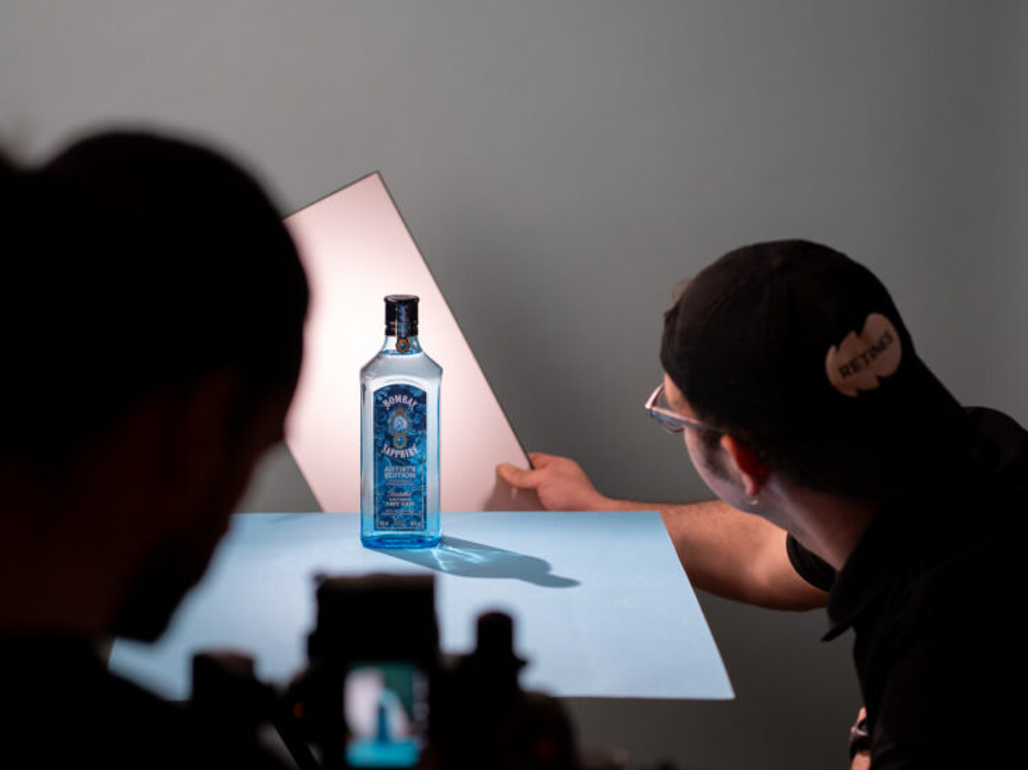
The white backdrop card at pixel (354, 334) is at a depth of 94.7in.
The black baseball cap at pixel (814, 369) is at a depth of 67.1in.
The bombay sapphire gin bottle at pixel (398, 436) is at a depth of 80.6in.
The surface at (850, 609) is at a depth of 68.5in.
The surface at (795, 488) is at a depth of 70.4in.
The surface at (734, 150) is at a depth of 94.2in.
